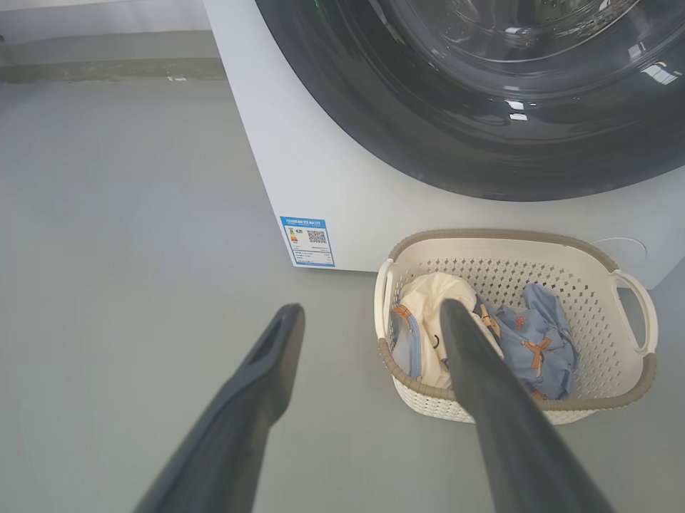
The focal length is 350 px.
Input: If I drew a straight line from the spot at pixel column 330, row 247 to the door at column 496, row 167, how long would it be? Give it in inches.
Output: I get 10.6 inches.
Input: Give me the depth of the spot at pixel column 223, row 31. Give it in inches.
Output: About 12.7 inches.
Input: Which has the larger distance to the camera, the spot at pixel column 332, row 124 or the spot at pixel column 250, row 308?
Output: The spot at pixel column 250, row 308 is farther.
